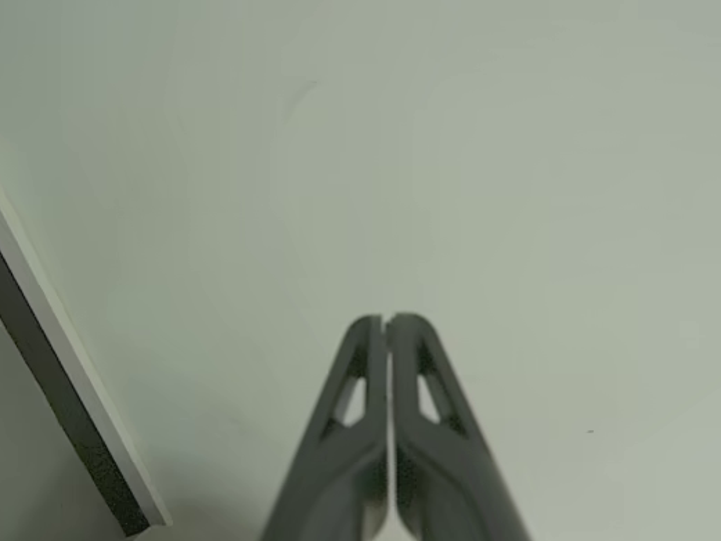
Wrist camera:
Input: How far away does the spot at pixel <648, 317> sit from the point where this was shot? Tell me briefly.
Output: Depth: 0.647 m.
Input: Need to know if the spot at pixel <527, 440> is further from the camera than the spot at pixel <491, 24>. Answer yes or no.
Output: Yes.
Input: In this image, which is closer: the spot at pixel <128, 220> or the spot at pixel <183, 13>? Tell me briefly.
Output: That's the spot at pixel <183, 13>.
